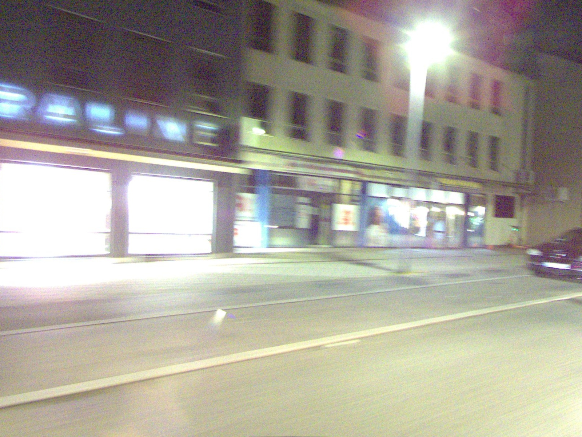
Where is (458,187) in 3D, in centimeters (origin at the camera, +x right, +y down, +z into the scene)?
(790, -140, 1687)

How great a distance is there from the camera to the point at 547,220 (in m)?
20.4

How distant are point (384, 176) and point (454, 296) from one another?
1008 centimetres

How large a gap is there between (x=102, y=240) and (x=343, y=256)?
7589 mm

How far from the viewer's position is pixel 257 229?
13.9m

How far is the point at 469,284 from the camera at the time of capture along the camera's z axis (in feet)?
27.2

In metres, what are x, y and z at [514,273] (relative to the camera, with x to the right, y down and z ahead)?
(6.47, 1.52, 10.32)

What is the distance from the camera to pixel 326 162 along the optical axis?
583 inches

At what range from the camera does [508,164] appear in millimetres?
20630

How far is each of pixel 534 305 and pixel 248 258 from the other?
745cm

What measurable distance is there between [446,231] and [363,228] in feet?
18.1

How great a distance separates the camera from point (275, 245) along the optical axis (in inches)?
564

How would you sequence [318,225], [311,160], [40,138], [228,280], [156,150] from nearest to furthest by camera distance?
[228,280], [40,138], [156,150], [311,160], [318,225]

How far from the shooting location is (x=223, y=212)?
451 inches

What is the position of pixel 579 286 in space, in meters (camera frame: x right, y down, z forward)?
(7.05, 1.58, 8.69)

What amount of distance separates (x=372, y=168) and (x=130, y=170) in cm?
877

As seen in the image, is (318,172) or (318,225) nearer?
(318,172)

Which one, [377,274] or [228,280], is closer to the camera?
[228,280]

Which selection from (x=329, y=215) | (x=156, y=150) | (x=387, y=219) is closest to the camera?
(x=156, y=150)

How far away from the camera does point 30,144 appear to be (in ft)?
26.9

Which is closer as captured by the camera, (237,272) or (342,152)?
(237,272)

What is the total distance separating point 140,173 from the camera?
10365 millimetres

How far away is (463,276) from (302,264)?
4.31m
